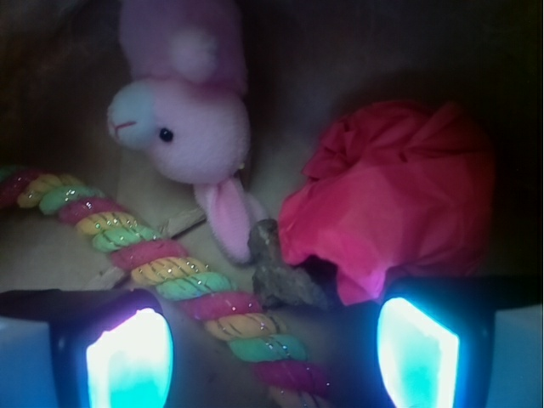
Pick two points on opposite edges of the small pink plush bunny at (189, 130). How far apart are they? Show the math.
Actual size ≈ 3.8 cm
Opposite edges: (116, 139), (247, 123)
Size in pixels = √((247 - 116)² + (139 - 123)²) = 132 px
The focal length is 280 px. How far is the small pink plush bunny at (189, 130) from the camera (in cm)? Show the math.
Depth = focal length · actual size / size in pixels = 280 · 3.8 / 132 = 8.1 cm
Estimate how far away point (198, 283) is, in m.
0.092
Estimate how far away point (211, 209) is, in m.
0.100
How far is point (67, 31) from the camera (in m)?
0.117
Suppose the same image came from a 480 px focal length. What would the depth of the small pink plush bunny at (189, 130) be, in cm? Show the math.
Depth = focal length · actual size / size in pixels = 480 · 3.8 / 132 = 13.8 cm
